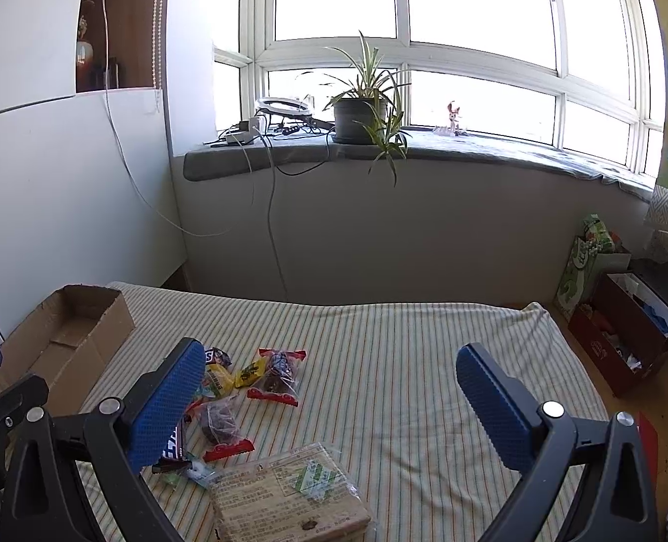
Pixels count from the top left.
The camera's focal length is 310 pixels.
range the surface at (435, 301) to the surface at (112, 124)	92.8cm.
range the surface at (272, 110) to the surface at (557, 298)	122.3cm.
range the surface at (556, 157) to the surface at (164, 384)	123.6cm.
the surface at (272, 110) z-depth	104.0cm.
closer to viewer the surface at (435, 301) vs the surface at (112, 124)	The surface at (112, 124).
